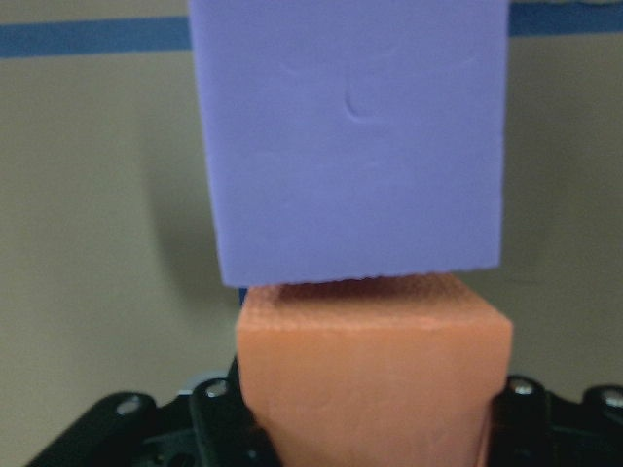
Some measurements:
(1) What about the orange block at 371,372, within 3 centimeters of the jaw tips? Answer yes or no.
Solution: No.
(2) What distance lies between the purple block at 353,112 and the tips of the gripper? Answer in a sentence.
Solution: Measured at the fingertips, my distance to the purple block at 353,112 is 95 millimeters.
